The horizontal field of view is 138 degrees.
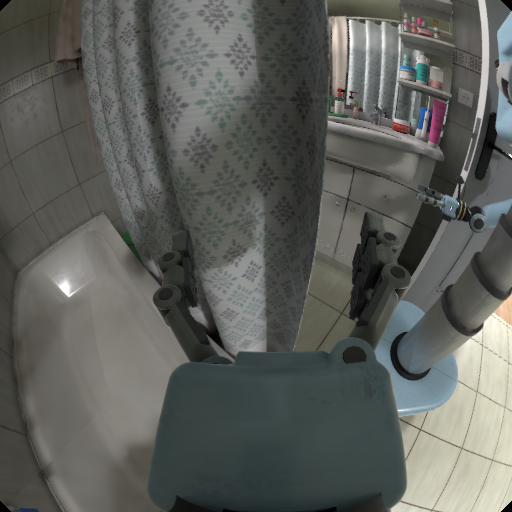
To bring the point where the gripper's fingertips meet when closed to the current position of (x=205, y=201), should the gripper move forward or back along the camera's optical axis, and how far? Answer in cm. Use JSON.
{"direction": "forward", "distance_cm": 8.5}

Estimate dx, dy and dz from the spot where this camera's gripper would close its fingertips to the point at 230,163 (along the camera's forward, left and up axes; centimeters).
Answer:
(6.7, 4.1, 8.7)

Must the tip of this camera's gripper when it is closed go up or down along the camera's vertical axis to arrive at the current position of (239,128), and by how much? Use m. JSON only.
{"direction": "up", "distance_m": 0.120}

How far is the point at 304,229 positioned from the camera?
255mm

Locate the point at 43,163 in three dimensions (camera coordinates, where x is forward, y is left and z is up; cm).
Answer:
(63.6, 110.9, 48.3)

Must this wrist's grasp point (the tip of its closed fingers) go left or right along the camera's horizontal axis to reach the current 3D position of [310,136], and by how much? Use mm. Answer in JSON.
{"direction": "right", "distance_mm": 43}

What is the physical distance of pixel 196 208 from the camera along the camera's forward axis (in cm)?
23.5

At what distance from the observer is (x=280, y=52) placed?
0.150 meters

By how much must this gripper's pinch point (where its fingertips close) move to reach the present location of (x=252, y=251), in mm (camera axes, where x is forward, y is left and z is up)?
(163, 19, -5)

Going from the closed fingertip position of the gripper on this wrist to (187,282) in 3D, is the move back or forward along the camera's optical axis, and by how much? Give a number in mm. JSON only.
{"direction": "back", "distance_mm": 42}

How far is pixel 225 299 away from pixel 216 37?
36.0cm

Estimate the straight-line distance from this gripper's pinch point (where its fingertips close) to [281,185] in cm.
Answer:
13.8

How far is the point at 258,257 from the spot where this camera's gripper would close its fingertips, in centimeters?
18.1

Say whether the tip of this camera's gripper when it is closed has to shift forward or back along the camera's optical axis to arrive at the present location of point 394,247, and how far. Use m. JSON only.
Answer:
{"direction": "back", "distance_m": 0.048}

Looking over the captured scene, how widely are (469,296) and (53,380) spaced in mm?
1355

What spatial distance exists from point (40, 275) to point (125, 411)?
88.6 cm

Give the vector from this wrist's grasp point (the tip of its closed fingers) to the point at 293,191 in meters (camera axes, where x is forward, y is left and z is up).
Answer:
(0.114, -0.034, 0.070)

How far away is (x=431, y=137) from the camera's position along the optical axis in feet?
1.860

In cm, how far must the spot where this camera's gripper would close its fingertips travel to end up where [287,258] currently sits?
19.4

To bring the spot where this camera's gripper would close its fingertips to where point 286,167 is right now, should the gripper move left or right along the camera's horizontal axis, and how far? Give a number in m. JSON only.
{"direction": "right", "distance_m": 0.023}
